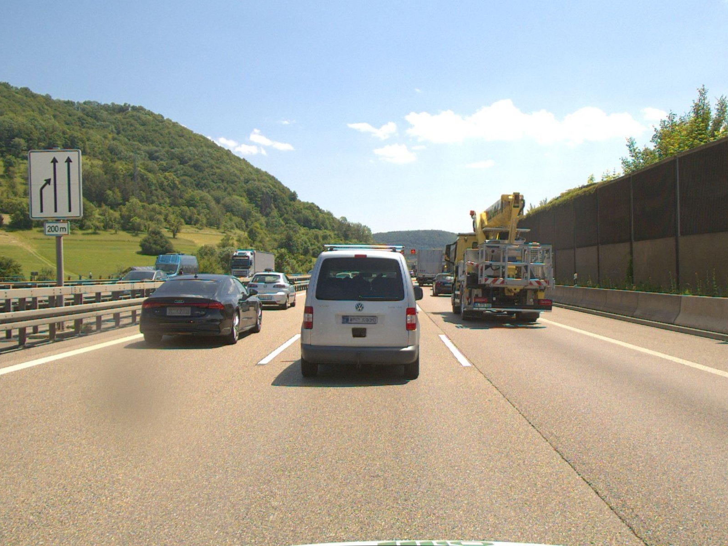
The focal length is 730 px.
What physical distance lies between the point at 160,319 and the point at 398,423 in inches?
317

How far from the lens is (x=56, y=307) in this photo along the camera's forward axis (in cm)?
1660

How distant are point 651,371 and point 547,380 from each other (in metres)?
1.95

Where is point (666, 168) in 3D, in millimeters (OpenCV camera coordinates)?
(11190, -3687, 26697)

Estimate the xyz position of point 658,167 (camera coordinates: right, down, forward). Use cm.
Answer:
(1119, -381, 2743)

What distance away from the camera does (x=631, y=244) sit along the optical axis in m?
30.9

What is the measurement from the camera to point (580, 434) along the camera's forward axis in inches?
273

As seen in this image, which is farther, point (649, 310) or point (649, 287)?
point (649, 287)

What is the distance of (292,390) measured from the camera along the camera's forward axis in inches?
379

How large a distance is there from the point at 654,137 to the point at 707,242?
12.1 meters

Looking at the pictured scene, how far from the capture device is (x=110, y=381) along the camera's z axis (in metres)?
10.3

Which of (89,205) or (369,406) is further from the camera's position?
(89,205)

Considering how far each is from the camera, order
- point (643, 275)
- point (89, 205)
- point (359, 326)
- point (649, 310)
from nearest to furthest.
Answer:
point (359, 326) → point (89, 205) → point (649, 310) → point (643, 275)

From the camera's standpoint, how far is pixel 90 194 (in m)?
18.3

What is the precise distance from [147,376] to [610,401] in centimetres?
651

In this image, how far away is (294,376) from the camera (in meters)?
10.8

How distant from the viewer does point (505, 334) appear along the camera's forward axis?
18.3 metres

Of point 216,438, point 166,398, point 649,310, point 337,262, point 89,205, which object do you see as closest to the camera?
point 216,438

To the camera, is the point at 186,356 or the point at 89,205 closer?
the point at 186,356

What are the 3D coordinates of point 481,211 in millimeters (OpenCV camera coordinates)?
(4420, -2211, 27567)

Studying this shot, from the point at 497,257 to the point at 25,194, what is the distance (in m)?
13.1

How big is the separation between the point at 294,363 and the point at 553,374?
422 cm

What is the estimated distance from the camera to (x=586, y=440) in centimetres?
670
